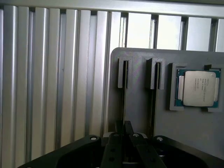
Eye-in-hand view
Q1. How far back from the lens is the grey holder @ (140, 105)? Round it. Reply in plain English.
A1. In camera coordinates, the grey holder @ (140, 105) has a depth of 18 centimeters.

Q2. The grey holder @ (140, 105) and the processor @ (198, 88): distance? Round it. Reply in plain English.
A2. The distance from the grey holder @ (140, 105) to the processor @ (198, 88) is 7 centimeters.

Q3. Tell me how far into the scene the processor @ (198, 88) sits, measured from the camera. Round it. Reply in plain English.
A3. From the viewpoint of this photo, the processor @ (198, 88) is 16 centimeters away.

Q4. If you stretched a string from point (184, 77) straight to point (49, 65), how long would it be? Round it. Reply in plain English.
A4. Between point (184, 77) and point (49, 65), the distance is 17 centimeters.

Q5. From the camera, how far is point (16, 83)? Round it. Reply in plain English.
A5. The camera depth at point (16, 83) is 18 centimeters.

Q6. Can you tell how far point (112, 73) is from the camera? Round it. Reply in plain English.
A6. From where the picture was taken, point (112, 73) is about 18 centimeters away.

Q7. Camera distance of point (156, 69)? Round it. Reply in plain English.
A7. Point (156, 69) sits 15 centimeters from the camera.

